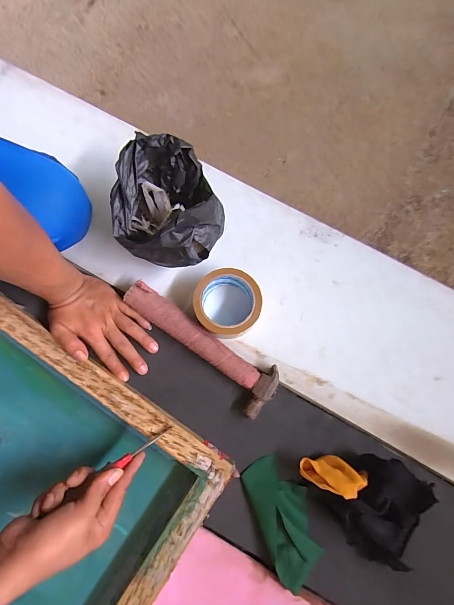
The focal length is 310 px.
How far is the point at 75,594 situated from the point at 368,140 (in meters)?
0.852

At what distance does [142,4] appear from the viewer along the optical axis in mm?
668

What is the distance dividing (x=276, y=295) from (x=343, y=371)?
155mm

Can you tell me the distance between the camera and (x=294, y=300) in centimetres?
49.7

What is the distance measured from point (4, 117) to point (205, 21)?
46.3cm

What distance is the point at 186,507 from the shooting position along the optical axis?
0.391m

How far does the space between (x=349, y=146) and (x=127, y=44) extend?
0.500 meters

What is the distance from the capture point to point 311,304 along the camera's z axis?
0.496 meters

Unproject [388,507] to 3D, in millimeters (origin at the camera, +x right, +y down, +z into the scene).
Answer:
(200, 254, 381)

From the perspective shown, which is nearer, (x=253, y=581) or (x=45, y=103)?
(x=253, y=581)

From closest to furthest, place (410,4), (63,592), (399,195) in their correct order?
1. (63,592)
2. (399,195)
3. (410,4)

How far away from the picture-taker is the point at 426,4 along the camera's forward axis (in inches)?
26.71

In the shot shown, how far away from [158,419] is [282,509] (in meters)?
0.203

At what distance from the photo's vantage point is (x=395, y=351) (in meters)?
0.476

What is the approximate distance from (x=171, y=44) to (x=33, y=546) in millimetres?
843

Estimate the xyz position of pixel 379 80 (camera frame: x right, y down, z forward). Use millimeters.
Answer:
(304, -443, 613)

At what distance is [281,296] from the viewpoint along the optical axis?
1.632ft

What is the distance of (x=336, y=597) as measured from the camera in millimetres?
402

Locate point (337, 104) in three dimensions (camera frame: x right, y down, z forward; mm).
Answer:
(219, -394, 610)

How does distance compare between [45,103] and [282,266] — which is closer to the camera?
[282,266]

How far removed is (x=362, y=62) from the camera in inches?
24.64

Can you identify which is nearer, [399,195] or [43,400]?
[43,400]

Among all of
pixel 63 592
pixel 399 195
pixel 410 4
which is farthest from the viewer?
pixel 410 4
